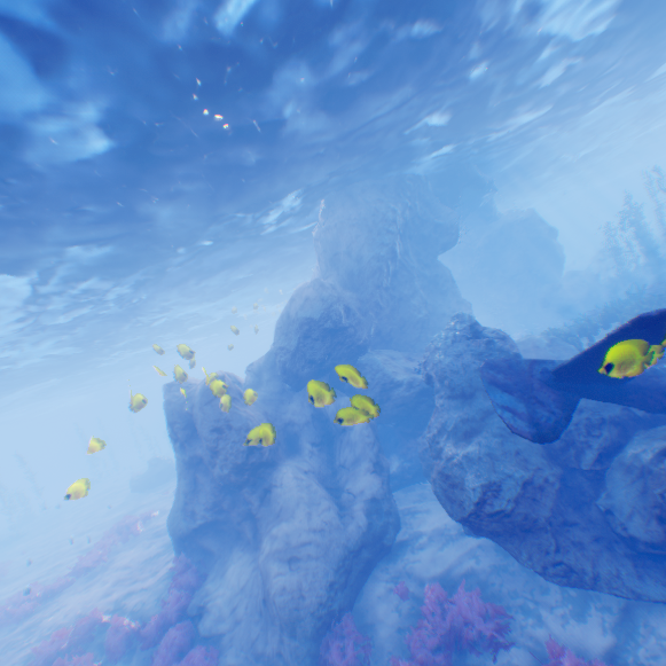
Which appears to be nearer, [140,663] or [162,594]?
[140,663]

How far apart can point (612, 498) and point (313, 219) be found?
18100 millimetres

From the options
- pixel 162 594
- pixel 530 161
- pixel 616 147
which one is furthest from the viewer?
pixel 616 147

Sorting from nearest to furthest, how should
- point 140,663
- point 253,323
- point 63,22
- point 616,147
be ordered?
1. point 63,22
2. point 140,663
3. point 616,147
4. point 253,323

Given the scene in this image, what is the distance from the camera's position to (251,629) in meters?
10.1

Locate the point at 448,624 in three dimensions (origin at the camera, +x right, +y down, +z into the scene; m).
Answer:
(2.78, 7.03, 8.73)

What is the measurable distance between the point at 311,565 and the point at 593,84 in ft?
81.3

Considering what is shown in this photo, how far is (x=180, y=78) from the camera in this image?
27.4 ft

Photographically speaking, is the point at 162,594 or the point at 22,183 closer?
the point at 22,183

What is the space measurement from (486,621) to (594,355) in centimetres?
671

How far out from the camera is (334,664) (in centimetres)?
883

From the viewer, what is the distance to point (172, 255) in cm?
1781

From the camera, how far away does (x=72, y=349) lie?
27234mm

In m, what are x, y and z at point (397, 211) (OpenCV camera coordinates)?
(3.21, -6.11, 18.76)

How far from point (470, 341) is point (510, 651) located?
777 centimetres

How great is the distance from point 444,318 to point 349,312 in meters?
7.20

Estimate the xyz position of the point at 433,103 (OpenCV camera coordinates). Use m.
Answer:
(3.79, -8.64, 14.18)

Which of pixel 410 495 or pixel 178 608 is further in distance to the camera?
pixel 410 495

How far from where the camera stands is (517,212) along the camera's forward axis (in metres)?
32.0

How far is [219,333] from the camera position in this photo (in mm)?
51295

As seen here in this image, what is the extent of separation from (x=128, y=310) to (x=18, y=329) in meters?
5.81

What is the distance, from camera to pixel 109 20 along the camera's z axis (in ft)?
21.5

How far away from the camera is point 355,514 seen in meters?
11.3
